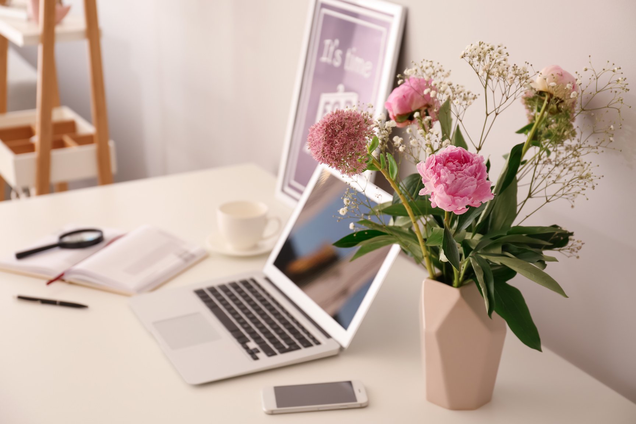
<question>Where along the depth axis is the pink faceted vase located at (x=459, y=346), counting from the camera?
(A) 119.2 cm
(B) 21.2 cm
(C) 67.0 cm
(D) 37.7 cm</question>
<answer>(A)</answer>
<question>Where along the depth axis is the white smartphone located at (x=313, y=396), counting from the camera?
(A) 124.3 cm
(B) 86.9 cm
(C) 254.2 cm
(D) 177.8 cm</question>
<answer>(A)</answer>
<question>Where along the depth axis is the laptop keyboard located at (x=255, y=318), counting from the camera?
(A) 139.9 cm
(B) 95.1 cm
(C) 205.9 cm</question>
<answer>(A)</answer>
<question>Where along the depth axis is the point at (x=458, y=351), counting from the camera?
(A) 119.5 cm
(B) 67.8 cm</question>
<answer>(A)</answer>
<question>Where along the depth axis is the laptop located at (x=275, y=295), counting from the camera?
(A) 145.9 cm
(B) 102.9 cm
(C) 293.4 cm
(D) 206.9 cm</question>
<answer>(A)</answer>
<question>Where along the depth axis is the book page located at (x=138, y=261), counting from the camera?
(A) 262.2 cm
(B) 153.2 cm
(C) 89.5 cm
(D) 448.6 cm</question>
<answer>(B)</answer>
